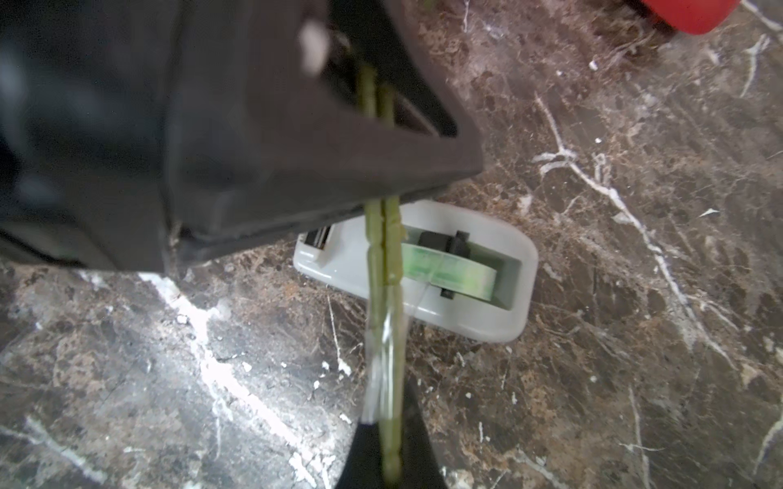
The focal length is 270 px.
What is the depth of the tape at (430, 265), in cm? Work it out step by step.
Real size ≈ 1.3 cm
Opposite edges: (441, 287), (451, 254)
Apparent size = √((451 - 441)² + (287 - 254)²) = 34 px
Depth = focal length · real size / apparent size = 270 · 1.3 / 34 = 10.3 cm
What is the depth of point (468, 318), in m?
0.121
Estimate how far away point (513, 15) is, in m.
0.204
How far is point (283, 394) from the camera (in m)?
0.151
